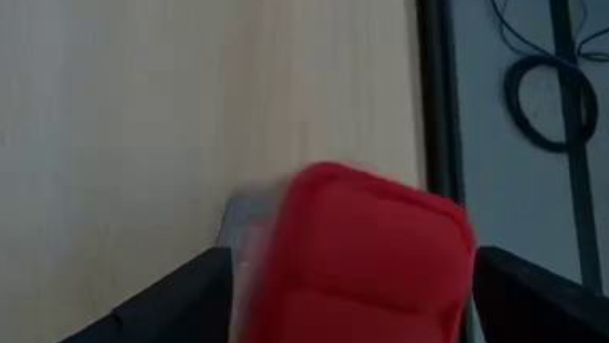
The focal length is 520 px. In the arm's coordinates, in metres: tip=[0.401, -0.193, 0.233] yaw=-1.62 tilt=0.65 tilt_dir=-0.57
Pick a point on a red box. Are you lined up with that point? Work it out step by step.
Red box: pixel (349, 315)
Spot straight below the gripper: (356, 266)
Offset right in the picture ≈ -0.009 m
Offset up in the picture ≈ -0.008 m
Picture right, in the arm's axes = (cos(yaw), sin(yaw)) = (cos(-1.62), sin(-1.62)) = (-0.049, -0.999)
Picture up, in the arm's axes = (-sin(yaw), cos(yaw)) = (0.999, -0.049)
Move = offset right × picture right + offset up × picture up = -0.009 × (-0.049, -0.999) + (-0.008) × (0.999, -0.049) = (-0.008, 0.009) m
New position = tip + move = (0.401, -0.193) + (-0.008, 0.009) = (0.393, -0.184) m
Length of the move = √((-0.008)² + 0.009²) = 0.012 m
Lined up (within 0.02 m)? 0.012 < 0.02, so yes
